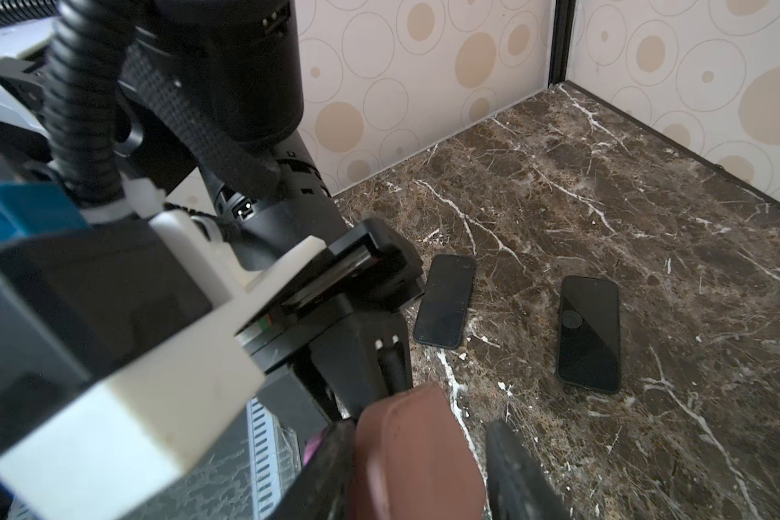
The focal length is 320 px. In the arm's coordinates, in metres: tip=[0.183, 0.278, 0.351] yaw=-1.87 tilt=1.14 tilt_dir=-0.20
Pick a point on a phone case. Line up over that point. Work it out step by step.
Phone case: at (408, 458)
Where the gripper would land: (479, 498)
Error right in the picture: about -0.003 m
Error up in the picture: about -0.004 m
Picture right, in the arm's axes = (cos(yaw), sin(yaw)) = (cos(-1.87), sin(-1.87)) = (-0.295, -0.956)
Picture up, in the arm's axes = (-sin(yaw), cos(yaw)) = (0.956, -0.295)
Move = error right * picture right + error up * picture up = -0.003 * (-0.295, -0.956) + (-0.004) * (0.956, -0.295) = (-0.003, 0.004) m
New position = tip + move = (0.183, 0.278) + (-0.003, 0.004) = (0.180, 0.282) m
Length of the move = sqrt((-0.003)^2 + 0.004^2) = 0.005 m
Already lined up (within 0.02 m)? 0.005 < 0.02, so yes
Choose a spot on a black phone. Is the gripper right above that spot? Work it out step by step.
Black phone: at (444, 301)
Where the gripper would land: (479, 498)
Error right in the picture: about -0.023 m
Error up in the picture: about 0.236 m
Picture right, in the arm's axes = (cos(yaw), sin(yaw)) = (cos(-1.87), sin(-1.87)) = (-0.295, -0.956)
Picture up, in the arm's axes = (-sin(yaw), cos(yaw)) = (0.956, -0.295)
Move = error right * picture right + error up * picture up = -0.023 * (-0.295, -0.956) + 0.236 * (0.956, -0.295) = (0.232, -0.048) m
New position = tip + move = (0.183, 0.278) + (0.232, -0.048) = (0.415, 0.230) m
Length of the move = sqrt(0.232^2 + (-0.048)^2) = 0.237 m
Lined up (within 0.02 m)? 0.237 >= 0.02, so no
